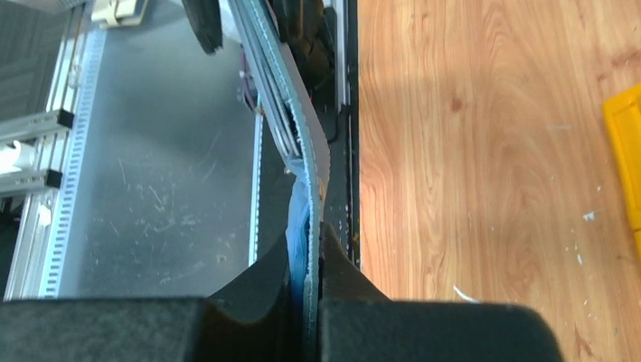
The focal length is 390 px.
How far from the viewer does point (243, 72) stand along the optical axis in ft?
1.814

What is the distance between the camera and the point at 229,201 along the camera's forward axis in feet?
1.683

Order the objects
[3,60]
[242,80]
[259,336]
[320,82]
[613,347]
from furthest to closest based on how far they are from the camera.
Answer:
1. [3,60]
2. [242,80]
3. [320,82]
4. [613,347]
5. [259,336]

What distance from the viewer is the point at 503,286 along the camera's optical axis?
1.208 ft

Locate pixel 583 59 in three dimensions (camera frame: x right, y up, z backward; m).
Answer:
(0.273, 0.127, -0.394)

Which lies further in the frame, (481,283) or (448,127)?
(448,127)

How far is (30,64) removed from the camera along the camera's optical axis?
7.656 ft

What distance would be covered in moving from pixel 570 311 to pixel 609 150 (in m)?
0.158

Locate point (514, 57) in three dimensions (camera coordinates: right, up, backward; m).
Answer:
(0.215, 0.137, -0.422)

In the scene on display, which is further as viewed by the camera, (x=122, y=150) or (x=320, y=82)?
(x=122, y=150)

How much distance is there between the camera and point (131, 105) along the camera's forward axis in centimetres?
64.2

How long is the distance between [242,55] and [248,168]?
0.575ft

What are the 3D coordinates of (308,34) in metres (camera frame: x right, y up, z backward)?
(-0.012, 0.150, -0.396)

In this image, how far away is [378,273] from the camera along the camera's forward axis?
41.7cm

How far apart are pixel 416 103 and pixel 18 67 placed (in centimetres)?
281.6

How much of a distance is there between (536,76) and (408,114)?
14.0 centimetres

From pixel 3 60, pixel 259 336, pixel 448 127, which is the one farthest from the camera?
pixel 3 60

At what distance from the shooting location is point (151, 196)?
0.569 m

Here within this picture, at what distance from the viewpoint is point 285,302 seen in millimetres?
78

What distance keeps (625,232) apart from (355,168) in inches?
10.57

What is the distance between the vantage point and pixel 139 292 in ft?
1.741

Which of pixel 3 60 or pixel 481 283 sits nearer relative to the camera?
pixel 481 283

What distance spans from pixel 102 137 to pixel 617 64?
0.711 meters
